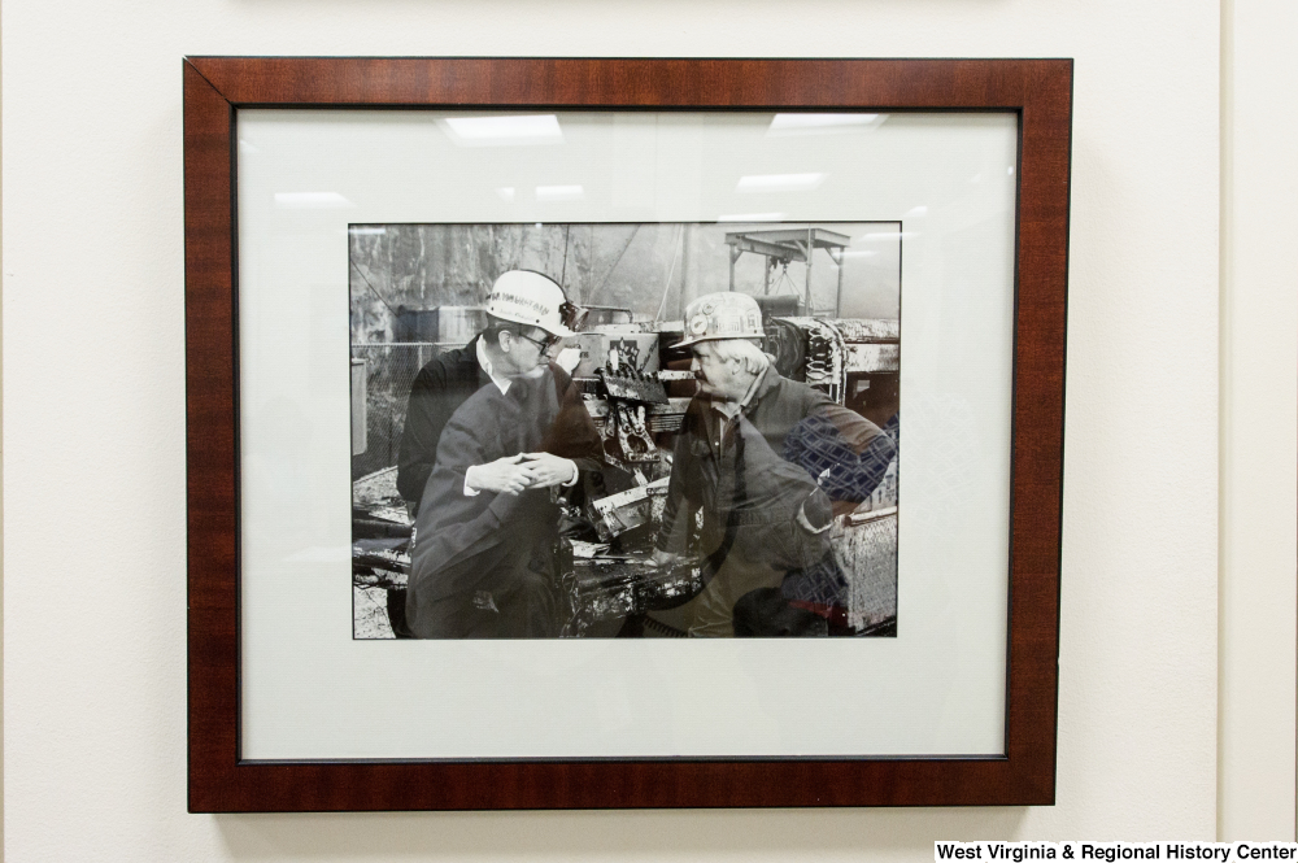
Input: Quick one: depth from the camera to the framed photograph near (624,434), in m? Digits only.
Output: 0.57
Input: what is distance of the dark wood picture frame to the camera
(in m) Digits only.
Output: 0.57
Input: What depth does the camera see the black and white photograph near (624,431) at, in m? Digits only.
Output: 0.57
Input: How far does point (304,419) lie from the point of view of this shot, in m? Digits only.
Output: 0.58
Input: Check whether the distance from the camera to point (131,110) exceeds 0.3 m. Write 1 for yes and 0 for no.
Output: 1
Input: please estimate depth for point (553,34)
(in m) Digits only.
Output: 0.59
